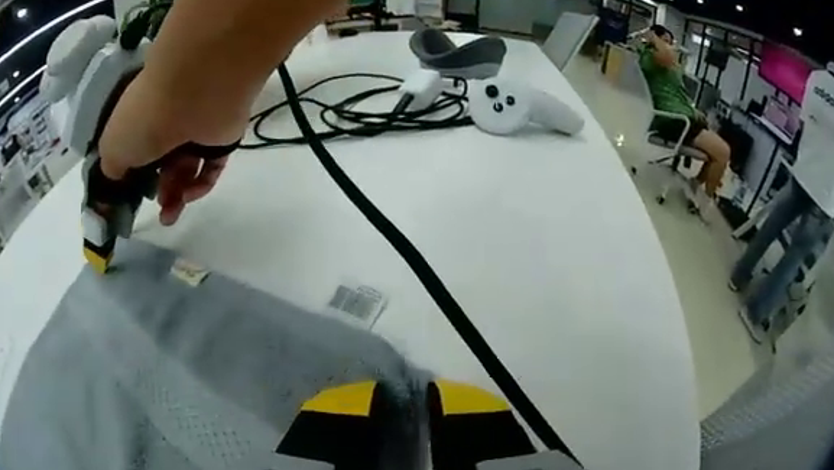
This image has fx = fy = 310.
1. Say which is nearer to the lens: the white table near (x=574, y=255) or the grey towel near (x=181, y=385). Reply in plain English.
It looks like the grey towel is nearer.
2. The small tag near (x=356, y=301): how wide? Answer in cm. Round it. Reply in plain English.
Looks like 2 cm.
